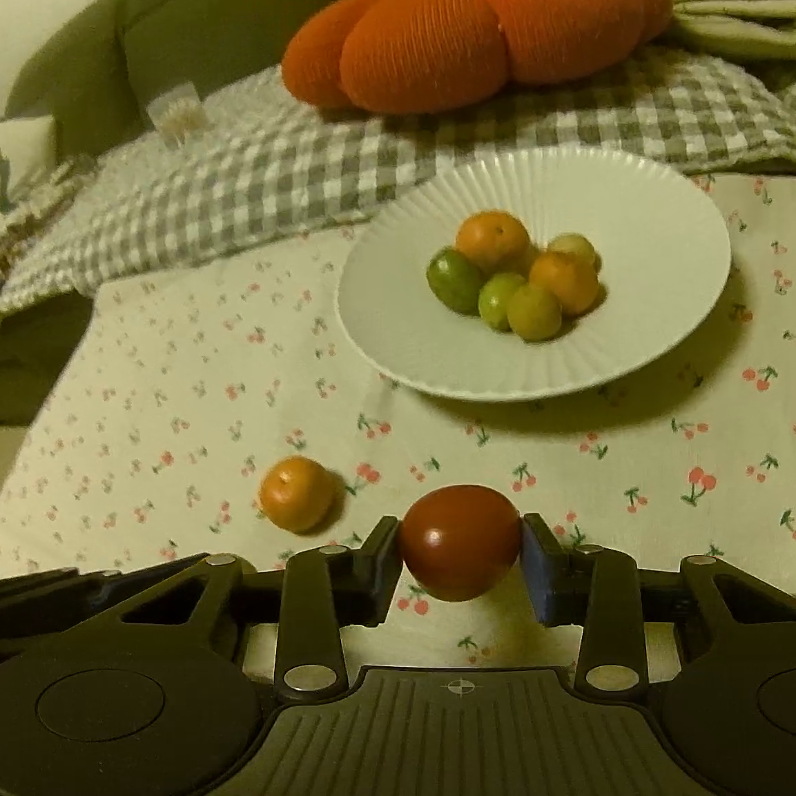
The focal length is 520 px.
The dark red fruit: how wide?
Answer:
approximately 3.2 centimetres
How far is the white ribbed plate from me, looking through this camera?
Answer:
approximately 24.1 centimetres
How far is the loose orange at [297, 494] to the orange pumpkin cushion at [476, 30]?
Answer:
approximately 31.9 centimetres
